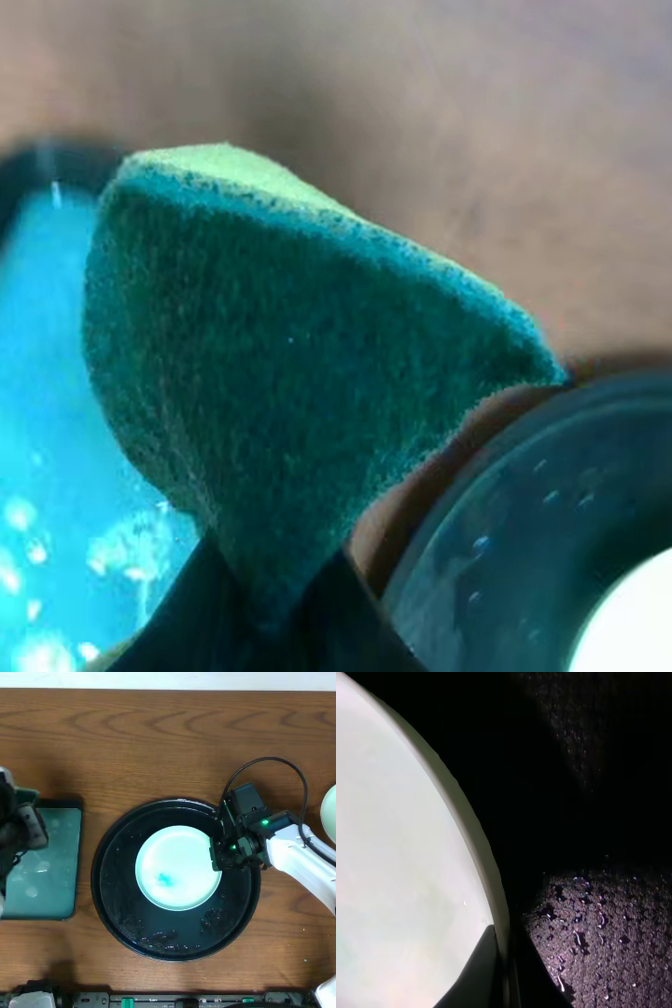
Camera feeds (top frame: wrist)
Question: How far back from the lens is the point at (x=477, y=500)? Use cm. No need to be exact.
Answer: Approx. 30 cm.

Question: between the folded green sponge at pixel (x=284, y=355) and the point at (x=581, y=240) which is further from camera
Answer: The point at (x=581, y=240).

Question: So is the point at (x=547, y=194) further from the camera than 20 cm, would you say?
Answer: Yes.

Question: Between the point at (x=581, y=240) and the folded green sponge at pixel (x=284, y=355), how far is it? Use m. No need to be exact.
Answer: Approx. 0.32 m.

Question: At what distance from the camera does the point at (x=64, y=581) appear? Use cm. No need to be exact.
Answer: Approx. 24 cm.

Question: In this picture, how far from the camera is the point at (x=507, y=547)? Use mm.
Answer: Approx. 304 mm.

